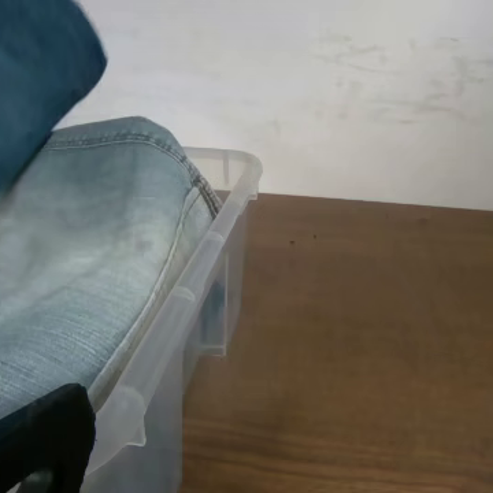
(1) Along the approach vector, what's the offset from the TCP to the container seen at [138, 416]? Tell me briefly.
Solution: It's 30 mm.
(2) sideways offset the grey cloth seen at [133, 199] vs gripper
Reply in plain English.
Solution: For the grey cloth seen at [133, 199]: 103 mm to the left.
(3) how far ahead along the gripper direction is the grey cloth seen at [133, 199]
Tell me briefly.
Solution: Approximately 178 mm.
(4) Do I correct left or right to get aligned with the container? Tell me briefly.
Solution: Left, no doubt.
